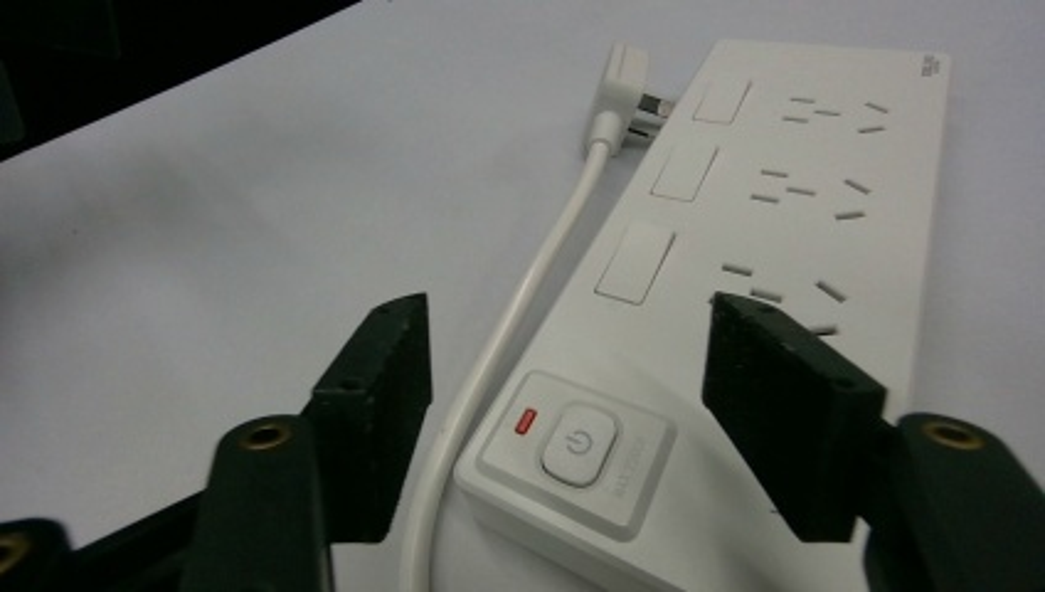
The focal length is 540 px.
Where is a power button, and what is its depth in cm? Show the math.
Location: (580, 440)
Edge pixels: (562, 479), (596, 410)
Size in the image = √((596 - 562)² + (479 - 410)²) = 77 px
Actual size ≈ 1.7 cm
Distance from the camera = focal length × actual size / size in the image = 540 × 1.7 / 77 = 11.9 cm
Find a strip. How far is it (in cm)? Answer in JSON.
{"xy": [762, 210], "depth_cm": 15.8}
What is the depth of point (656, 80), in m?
0.263
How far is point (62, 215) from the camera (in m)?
0.272
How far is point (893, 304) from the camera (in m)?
0.131
